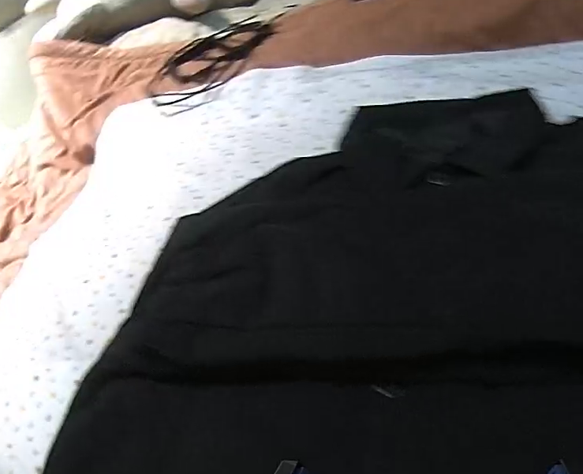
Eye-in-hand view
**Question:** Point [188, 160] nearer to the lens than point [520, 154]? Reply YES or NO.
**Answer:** NO

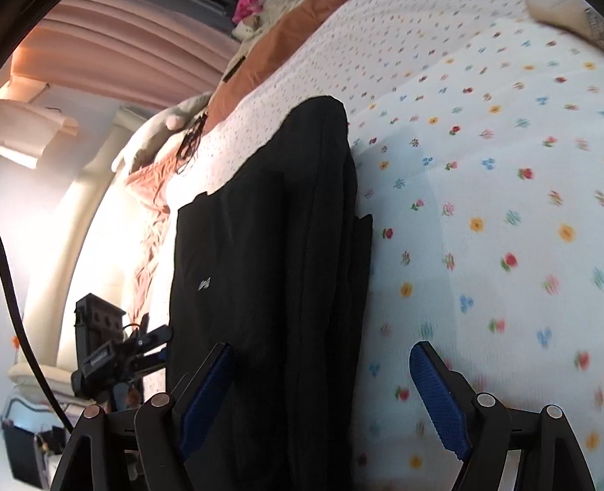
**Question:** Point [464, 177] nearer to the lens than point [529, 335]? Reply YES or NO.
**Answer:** NO

